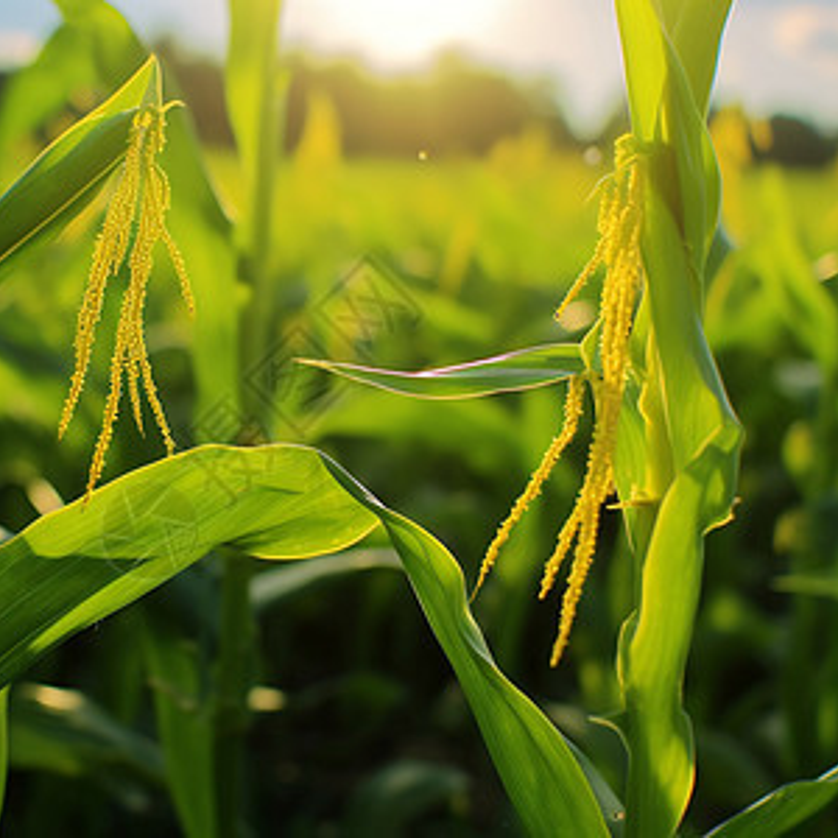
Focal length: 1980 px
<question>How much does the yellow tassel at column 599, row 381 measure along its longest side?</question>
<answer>23.2 cm</answer>
